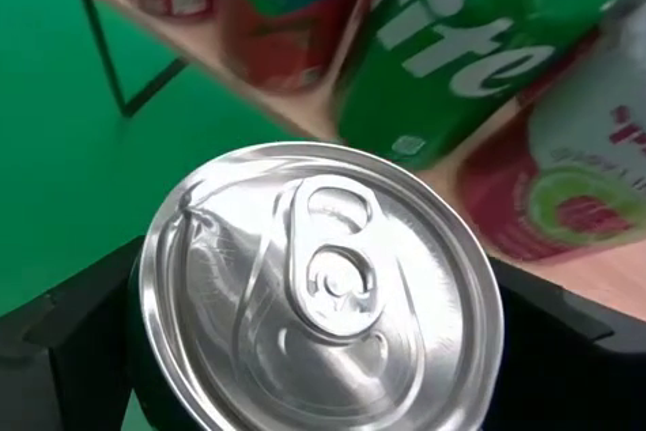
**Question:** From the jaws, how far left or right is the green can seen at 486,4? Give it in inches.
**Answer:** right 2.0 inches

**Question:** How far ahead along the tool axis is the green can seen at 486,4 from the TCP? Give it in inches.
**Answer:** approx. 1.2 inches

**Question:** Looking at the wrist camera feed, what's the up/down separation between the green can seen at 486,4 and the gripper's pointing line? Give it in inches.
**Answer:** up 2.3 inches

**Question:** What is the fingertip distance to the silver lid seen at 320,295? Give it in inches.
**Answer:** approx. 1.7 inches

